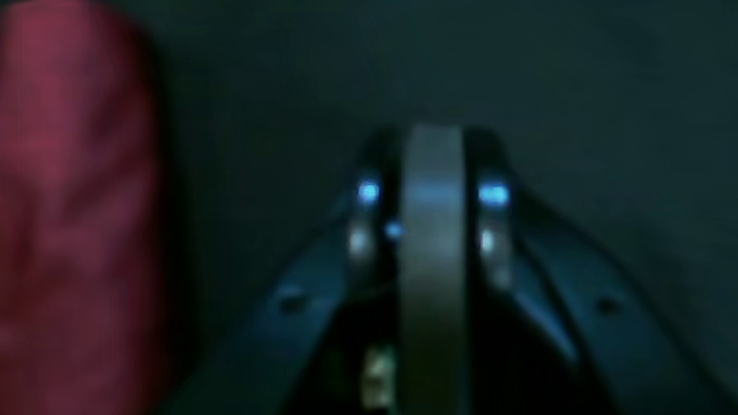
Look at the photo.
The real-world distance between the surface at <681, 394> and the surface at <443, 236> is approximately 3.4 centimetres.
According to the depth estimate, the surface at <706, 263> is 19.7 centimetres from the camera.
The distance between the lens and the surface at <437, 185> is 9.3 centimetres.
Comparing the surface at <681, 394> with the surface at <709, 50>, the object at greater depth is the surface at <709, 50>.
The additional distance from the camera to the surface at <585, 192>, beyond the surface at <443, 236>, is 12.1 centimetres.
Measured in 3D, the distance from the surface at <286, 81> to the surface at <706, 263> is 13.8 centimetres.
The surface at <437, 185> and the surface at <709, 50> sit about 14.6 centimetres from each other.
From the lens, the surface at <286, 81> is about 24.8 centimetres away.
